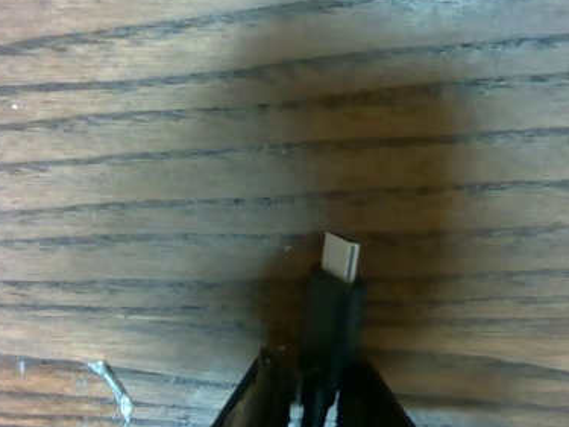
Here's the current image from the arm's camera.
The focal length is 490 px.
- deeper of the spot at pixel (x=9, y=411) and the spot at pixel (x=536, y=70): spot at pixel (x=9, y=411)
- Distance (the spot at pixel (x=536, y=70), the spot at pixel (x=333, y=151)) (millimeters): 38
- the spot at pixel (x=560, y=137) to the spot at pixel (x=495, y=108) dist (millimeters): 13
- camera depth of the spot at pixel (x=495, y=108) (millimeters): 83
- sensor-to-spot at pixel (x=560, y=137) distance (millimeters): 82
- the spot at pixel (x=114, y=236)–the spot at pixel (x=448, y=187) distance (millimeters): 65
